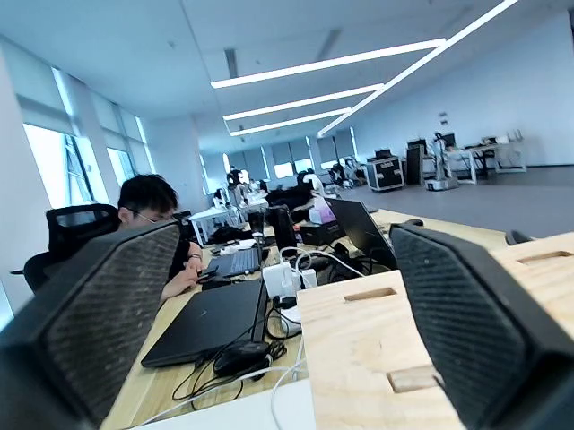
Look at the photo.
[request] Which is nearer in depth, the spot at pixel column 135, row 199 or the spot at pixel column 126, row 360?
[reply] It looks like the spot at pixel column 126, row 360 is nearer.
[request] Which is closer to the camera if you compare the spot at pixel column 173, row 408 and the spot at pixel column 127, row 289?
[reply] the spot at pixel column 127, row 289
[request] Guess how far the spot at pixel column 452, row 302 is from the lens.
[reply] It's roughly 6.2 cm from the lens.
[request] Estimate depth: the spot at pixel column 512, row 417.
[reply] It's 4.8 cm away.
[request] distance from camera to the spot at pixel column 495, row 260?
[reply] 6.1 cm or so.
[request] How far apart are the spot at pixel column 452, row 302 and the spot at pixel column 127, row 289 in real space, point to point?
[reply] Best guess: 7.8 cm.
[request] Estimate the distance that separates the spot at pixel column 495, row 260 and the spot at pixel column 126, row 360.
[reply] I get 9.0 cm.
